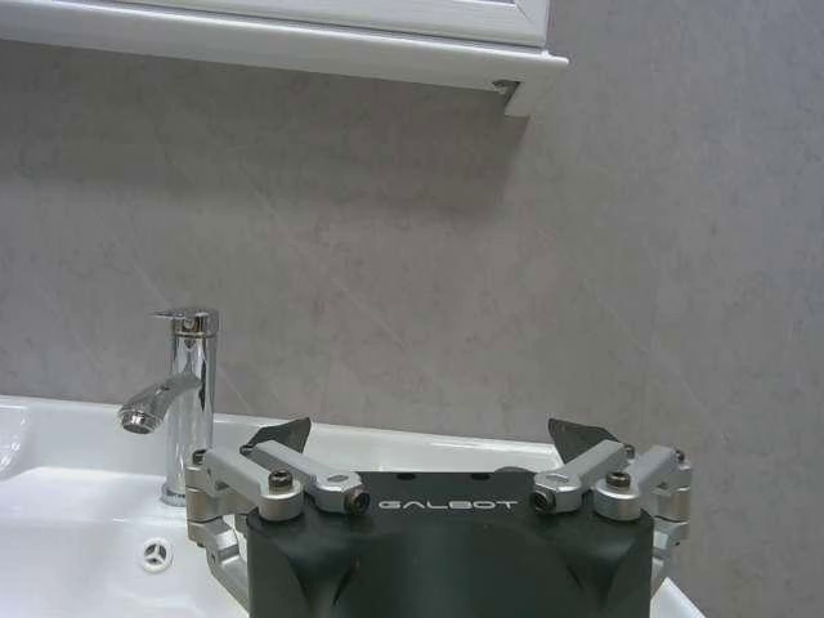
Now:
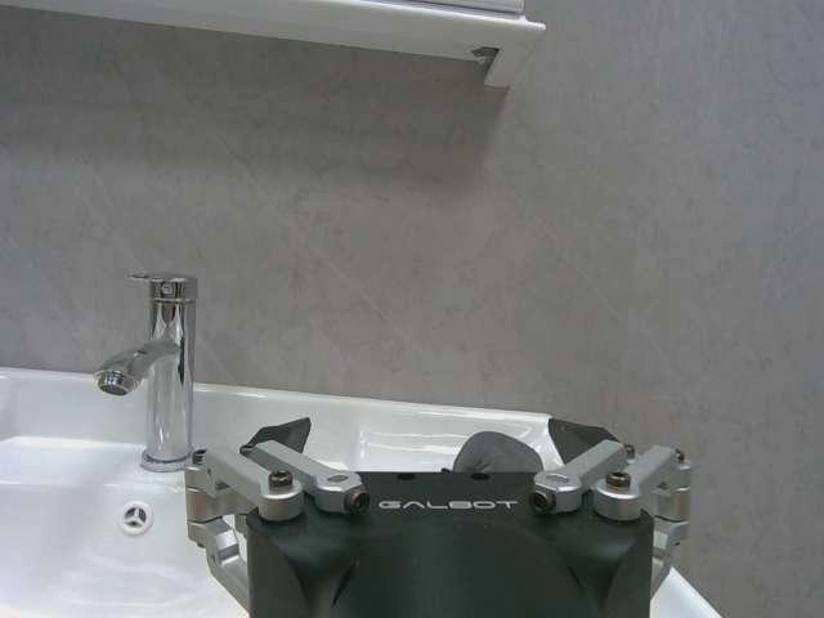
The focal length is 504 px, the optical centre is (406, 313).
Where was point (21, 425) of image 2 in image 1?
[42, 456]
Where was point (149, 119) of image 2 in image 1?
[172, 151]
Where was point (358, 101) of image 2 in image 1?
[378, 131]
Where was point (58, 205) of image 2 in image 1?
[81, 236]
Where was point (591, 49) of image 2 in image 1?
[612, 78]
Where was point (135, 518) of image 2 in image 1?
[156, 555]
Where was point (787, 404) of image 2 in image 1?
[818, 437]
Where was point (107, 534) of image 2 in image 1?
[126, 571]
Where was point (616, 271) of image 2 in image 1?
[638, 300]
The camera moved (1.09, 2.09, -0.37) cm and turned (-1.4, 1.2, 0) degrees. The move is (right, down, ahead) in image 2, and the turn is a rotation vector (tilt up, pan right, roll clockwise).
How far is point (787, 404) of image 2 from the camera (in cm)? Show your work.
In image 1: (818, 437)
Lens distortion: small
Corrected for the turn = (818, 437) rotated by (1.4, -1.2, 0) degrees = (798, 422)
Disparity in y = 422 - 404 = 18 px
Pixels from centre = 422 - 313 = 109 px
Depth = (focal length * move down - pixels from centre * move ahead) / disparity = (504 * 2.09 - 109 * (-0.37)) / 18 = (1053.36 - (-40.33)) / 18 = 1093.69 / 18 = 60.8 cm
